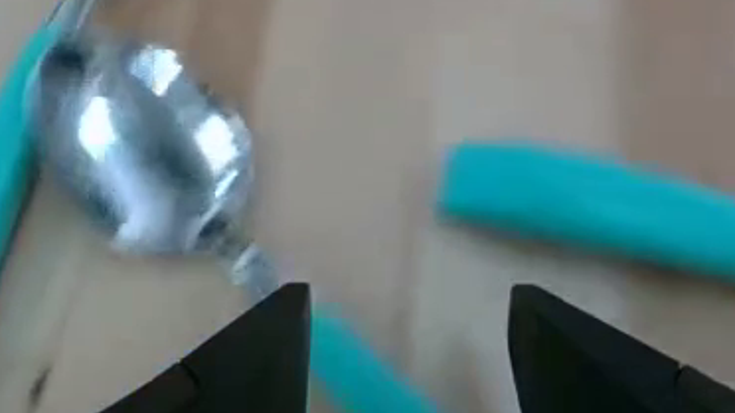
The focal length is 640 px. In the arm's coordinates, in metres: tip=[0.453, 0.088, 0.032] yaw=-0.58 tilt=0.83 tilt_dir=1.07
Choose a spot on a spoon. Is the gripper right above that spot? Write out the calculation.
Spoon: at (147, 147)
Going straight down, the gripper lands at: (412, 347)
Gap right in the picture ~ -0.057 m
Gap up in the picture ~ 0.041 m
Picture right, in the arm's axes = (cos(yaw), sin(yaw)) = (cos(-0.58), sin(-0.58)) = (0.836, -0.548)
Picture up, in the arm's axes = (-sin(yaw), cos(yaw)) = (0.548, 0.836)
Move = gap right * picture right + gap up * picture up = -0.057 * (0.836, -0.548) + 0.041 * (0.548, 0.836) = (-0.025, 0.066) m
Goal = tip + move = (0.453, 0.088) + (-0.025, 0.066) = (0.428, 0.154) m
Length of the move = sqrt((-0.025)**2 + 0.066**2) = 0.071 m
Lined up (within 0.02 m)? 0.071 >= 0.02, so no
